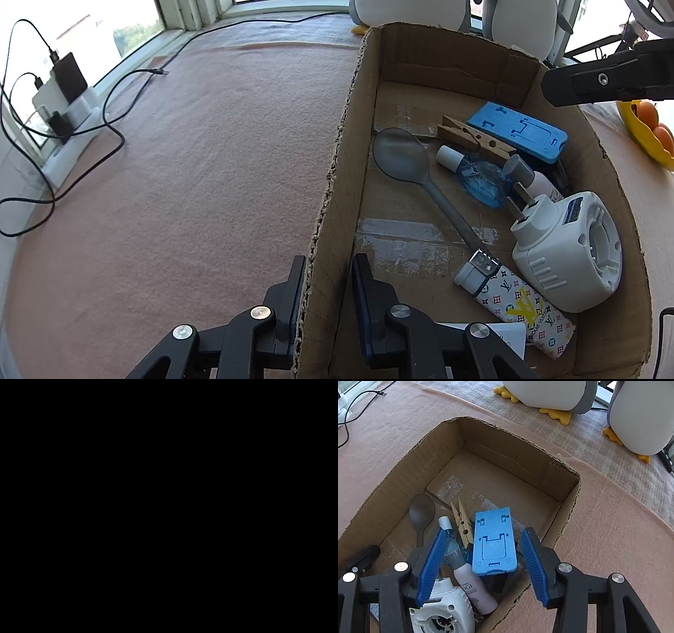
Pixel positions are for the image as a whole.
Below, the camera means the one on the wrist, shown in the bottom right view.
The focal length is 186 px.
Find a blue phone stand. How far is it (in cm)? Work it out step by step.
Position in the image: (495, 545)
Endpoints: (473, 544), (514, 539)
Apparent span = sqrt((514 - 473)^2 + (544 - 539)^2) = 41 px
True span: about 3.7 cm
Depth = focal length * true span / apparent span = 186 * 3.7 / 41 = 16.8 cm
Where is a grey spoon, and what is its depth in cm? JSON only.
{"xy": [422, 512], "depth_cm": 20.7}
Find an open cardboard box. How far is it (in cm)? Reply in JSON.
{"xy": [386, 486], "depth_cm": 18.2}
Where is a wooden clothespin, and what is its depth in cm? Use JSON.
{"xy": [462, 523], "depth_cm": 19.4}
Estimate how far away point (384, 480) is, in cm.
17.7
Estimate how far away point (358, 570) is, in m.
0.153
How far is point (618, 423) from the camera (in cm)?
22.4
